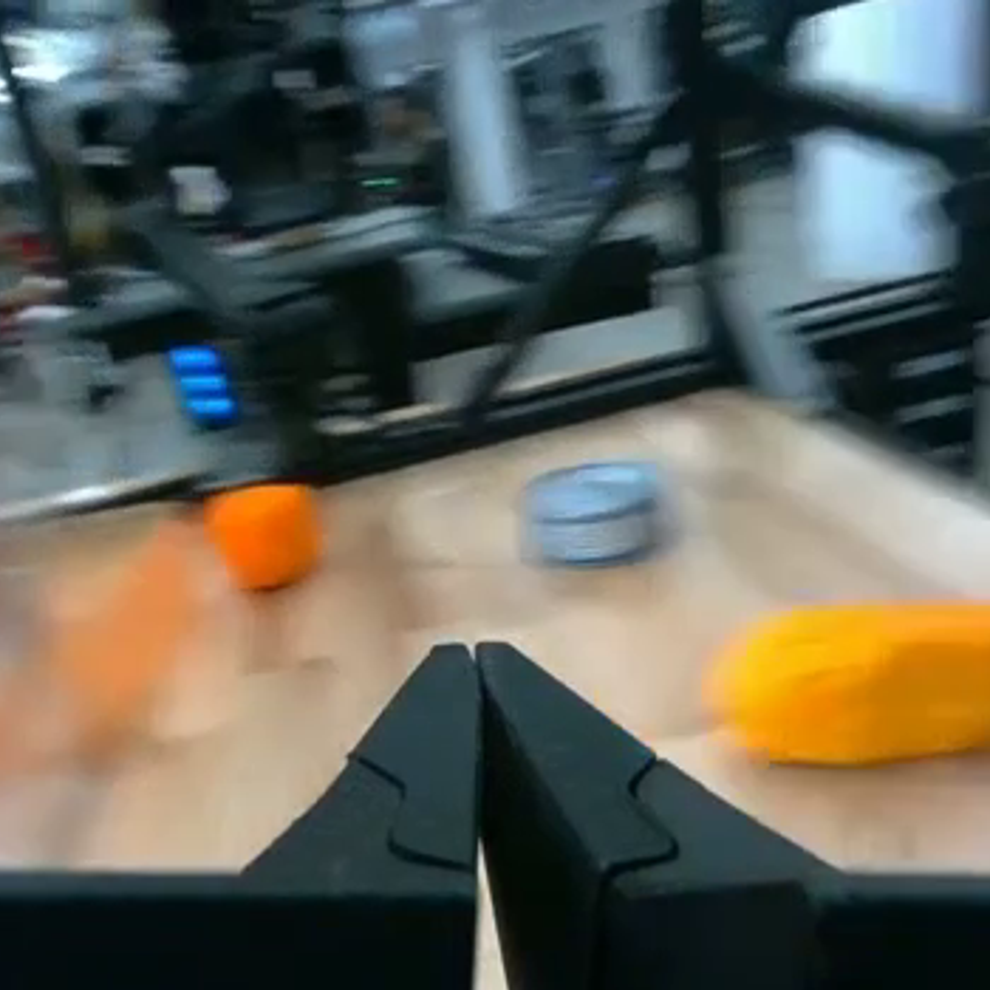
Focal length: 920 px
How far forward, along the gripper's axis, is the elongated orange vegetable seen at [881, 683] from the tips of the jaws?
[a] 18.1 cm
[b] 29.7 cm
a
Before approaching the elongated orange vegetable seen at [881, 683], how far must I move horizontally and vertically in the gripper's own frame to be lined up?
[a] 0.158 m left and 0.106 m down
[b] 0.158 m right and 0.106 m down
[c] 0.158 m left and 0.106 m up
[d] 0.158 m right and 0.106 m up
b
